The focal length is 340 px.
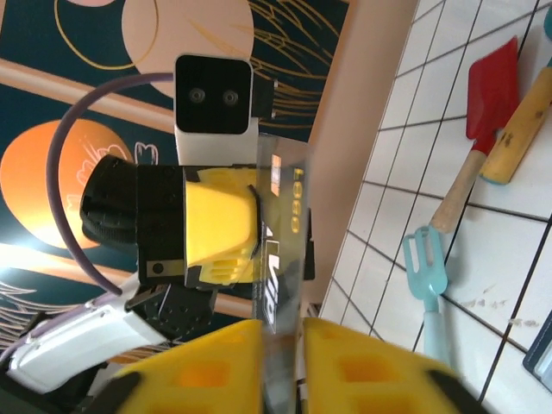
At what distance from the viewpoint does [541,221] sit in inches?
10.67

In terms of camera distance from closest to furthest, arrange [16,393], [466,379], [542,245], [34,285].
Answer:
1. [542,245]
2. [466,379]
3. [16,393]
4. [34,285]

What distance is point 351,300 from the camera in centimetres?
56.9

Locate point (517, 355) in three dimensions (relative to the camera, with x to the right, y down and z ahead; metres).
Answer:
(0.187, 0.113, 0.262)

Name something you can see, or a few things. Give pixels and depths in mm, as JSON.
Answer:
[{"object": "red toy shovel", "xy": [488, 95], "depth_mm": 349}, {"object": "card", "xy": [281, 250], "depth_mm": 85}]

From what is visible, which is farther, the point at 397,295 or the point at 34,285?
the point at 34,285

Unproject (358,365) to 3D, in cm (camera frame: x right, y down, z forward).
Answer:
(1.7, 3.2, 7.0)

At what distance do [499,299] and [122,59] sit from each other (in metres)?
0.704

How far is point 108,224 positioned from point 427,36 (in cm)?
55.8

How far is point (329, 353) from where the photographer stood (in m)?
0.070

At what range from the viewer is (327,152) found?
2.340 ft

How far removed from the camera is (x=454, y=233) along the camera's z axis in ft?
1.204

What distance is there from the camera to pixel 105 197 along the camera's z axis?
244mm

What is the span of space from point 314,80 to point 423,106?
0.262m

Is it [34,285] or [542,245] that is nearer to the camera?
[542,245]

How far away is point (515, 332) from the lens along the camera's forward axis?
26.8cm

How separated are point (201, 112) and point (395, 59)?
1.955 ft

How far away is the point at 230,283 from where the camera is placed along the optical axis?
0.165 metres
